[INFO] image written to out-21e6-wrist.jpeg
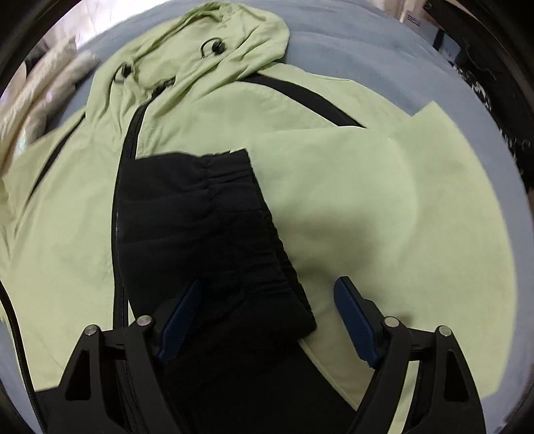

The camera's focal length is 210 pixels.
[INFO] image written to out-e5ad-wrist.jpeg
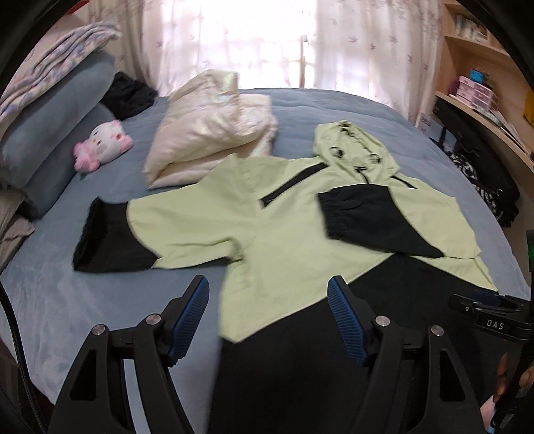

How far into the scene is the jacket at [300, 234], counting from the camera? 32.1 cm
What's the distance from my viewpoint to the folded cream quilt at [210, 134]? 35.9 cm
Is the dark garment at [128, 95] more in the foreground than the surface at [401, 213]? No
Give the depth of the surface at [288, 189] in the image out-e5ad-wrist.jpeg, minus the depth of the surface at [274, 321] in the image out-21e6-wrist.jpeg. 29.8 cm
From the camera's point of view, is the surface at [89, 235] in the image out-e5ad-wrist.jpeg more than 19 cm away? Yes
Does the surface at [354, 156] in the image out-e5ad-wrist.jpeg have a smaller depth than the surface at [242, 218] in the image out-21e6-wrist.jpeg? No
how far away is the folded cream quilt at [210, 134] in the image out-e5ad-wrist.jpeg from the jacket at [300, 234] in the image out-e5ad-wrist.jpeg 25.2 cm
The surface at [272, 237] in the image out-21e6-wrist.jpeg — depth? 11.4 cm
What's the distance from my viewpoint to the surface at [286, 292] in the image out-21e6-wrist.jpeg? 10.2 cm
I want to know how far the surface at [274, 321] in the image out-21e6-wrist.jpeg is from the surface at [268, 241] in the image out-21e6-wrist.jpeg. 4.2 cm
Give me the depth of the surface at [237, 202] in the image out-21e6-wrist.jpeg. 11.5 cm
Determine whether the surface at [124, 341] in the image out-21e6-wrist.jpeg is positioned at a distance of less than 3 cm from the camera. No
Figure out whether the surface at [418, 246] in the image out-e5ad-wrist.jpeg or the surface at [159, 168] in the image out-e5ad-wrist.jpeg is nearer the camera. The surface at [418, 246] in the image out-e5ad-wrist.jpeg
